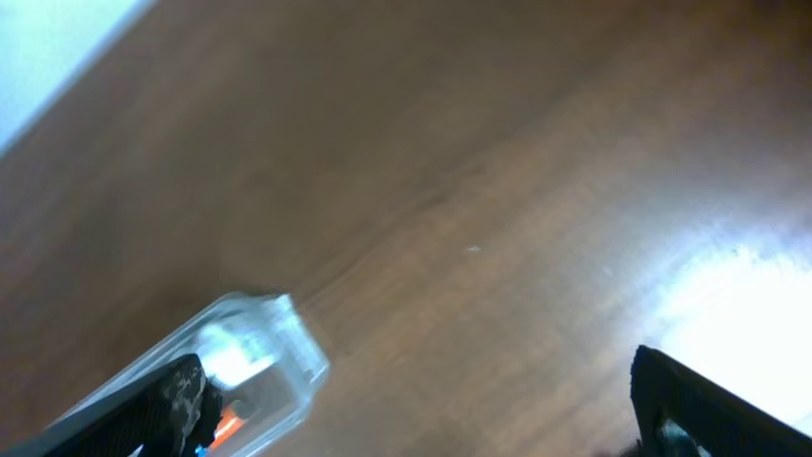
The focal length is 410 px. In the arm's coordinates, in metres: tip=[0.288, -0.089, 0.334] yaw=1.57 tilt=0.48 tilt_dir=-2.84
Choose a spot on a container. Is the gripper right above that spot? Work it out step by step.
Container: at (246, 335)
Going straight down, the gripper lands at: (453, 270)
Gap right in the picture ~ -0.191 m
Gap up in the picture ~ -0.061 m
Picture right, in the arm's axes = (cos(yaw), sin(yaw)) = (cos(1.57), sin(1.57)) = (0.001, 1.000)
Picture up, in the arm's axes = (-sin(yaw), cos(yaw)) = (-1.000, 0.001)
Move = gap right * picture right + gap up * picture up = -0.191 * (0.001, 1.000) + (-0.061) * (-1.000, 0.001) = (0.061, -0.191) m
Target = tip + move = (0.288, -0.089) + (0.061, -0.191) = (0.349, -0.280) m
Length of the move = sqrt(0.061**2 + (-0.191)**2) = 0.201 m
Lined up (within 0.02 m)? 0.201 >= 0.02, so no
